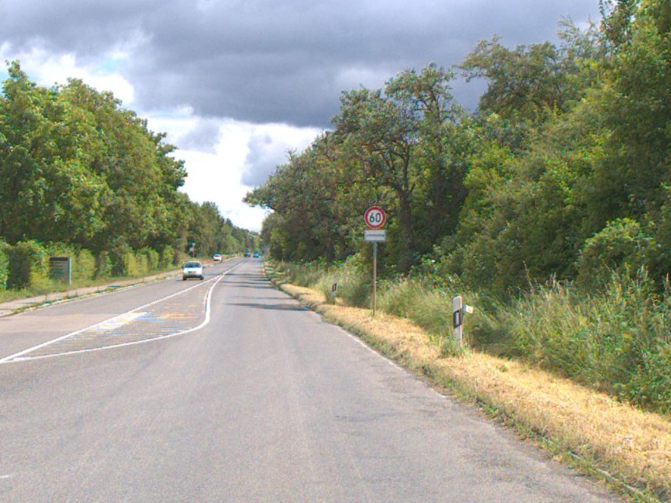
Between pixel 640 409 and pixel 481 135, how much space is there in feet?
102

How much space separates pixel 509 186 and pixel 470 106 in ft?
37.4

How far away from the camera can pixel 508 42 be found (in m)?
49.4

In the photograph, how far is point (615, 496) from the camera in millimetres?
8554

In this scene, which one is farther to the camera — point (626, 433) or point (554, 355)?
point (554, 355)

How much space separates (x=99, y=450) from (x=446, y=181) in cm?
3612

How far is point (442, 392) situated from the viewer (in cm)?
1548

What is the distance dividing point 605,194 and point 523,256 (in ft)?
16.7

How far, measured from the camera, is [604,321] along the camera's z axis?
17499 mm

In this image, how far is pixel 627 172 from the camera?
2429cm

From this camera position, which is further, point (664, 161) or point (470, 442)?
point (664, 161)

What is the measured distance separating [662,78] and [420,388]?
30.7 feet

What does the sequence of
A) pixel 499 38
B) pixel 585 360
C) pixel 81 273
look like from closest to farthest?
1. pixel 585 360
2. pixel 499 38
3. pixel 81 273

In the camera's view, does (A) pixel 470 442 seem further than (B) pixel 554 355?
No

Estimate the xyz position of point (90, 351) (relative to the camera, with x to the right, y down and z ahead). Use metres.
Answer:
(-4.20, 1.64, 20.91)

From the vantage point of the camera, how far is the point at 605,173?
24.7 meters

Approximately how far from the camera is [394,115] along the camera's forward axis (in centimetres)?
4400

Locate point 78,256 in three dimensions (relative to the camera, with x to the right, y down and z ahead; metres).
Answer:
(-16.15, 0.33, 76.85)

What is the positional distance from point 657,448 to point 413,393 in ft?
19.0

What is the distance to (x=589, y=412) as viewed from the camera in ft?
38.6

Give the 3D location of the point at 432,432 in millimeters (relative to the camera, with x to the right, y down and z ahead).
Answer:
(899, 1616, 11484)

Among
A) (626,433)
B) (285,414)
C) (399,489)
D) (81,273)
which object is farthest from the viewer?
(81,273)

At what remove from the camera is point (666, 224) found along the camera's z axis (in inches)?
730
